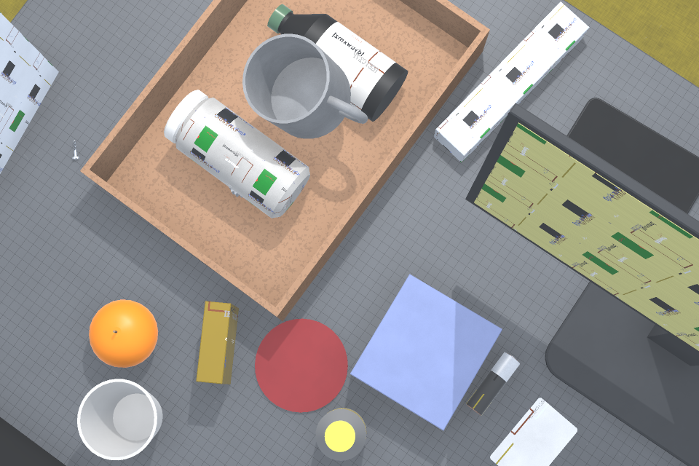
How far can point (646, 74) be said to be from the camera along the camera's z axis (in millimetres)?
1208

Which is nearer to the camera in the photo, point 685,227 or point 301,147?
point 685,227

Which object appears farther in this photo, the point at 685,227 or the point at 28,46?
the point at 28,46

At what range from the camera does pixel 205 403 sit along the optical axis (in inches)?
45.84

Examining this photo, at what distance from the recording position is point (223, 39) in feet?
4.00

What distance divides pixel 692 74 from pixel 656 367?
1128mm

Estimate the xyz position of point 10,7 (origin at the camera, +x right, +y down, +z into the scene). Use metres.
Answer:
(-0.687, -0.457, 2.167)

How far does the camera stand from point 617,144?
1.19 metres

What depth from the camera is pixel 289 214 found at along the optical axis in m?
1.19

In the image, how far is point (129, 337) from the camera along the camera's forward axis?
111.1 centimetres

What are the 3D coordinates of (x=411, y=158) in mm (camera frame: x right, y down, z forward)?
(70, -84, 1199)

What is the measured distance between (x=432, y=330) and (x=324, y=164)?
0.23 metres

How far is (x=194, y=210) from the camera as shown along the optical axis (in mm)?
1192

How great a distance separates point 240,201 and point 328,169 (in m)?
0.10

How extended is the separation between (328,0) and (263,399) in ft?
1.50

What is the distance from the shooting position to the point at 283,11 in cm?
117.4

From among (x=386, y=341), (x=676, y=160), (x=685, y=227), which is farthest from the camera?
(x=676, y=160)
